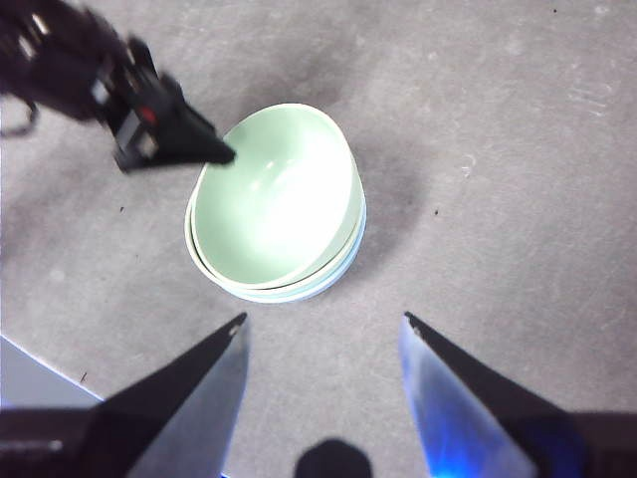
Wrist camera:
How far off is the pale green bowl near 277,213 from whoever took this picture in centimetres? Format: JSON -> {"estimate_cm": 38.4}
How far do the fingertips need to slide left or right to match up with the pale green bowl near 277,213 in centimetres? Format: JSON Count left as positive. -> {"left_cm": 4.2}
